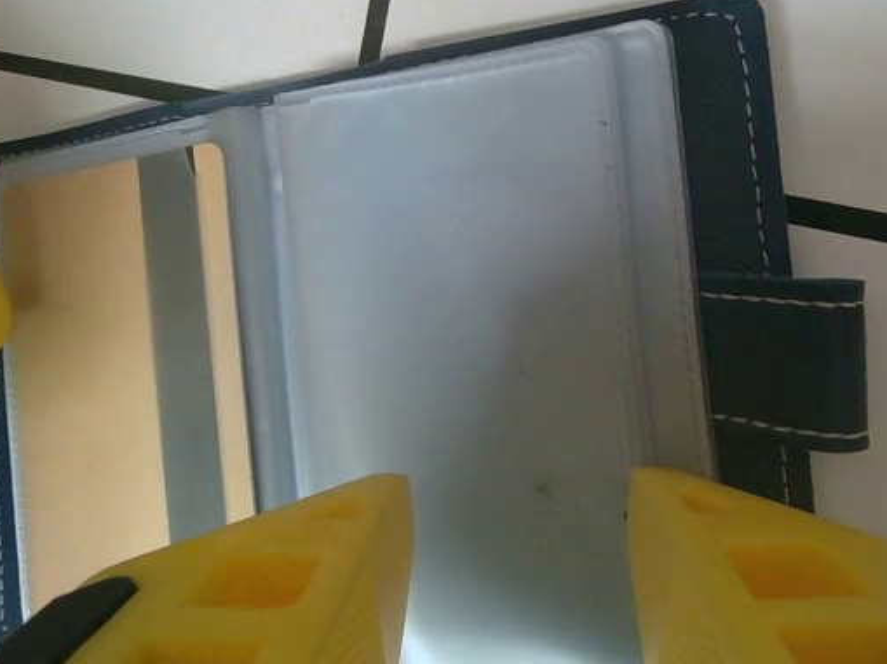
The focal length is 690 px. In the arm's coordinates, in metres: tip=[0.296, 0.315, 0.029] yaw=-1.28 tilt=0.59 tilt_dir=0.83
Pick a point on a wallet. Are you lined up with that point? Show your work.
Wallet: at (483, 271)
Spot straight below the gripper: (529, 497)
Offset right in the image ≈ -0.005 m
Offset up in the image ≈ 0.032 m
Image right, in the arm's axes = (cos(yaw), sin(yaw)) = (cos(-1.28), sin(-1.28)) = (0.287, -0.958)
Image up, in the arm's axes = (-sin(yaw), cos(yaw)) = (0.958, 0.287)
Move = offset right × image right + offset up × image up = -0.005 × (0.287, -0.958) + 0.032 × (0.958, 0.287) = (0.029, 0.014) m
Goal = tip + move = (0.296, 0.315) + (0.029, 0.014) = (0.325, 0.329) m
Length of the move = √(0.029² + 0.014²) = 0.032 m
Lined up (within 0.02 m)? 0.032 ≥ 0.02, so no
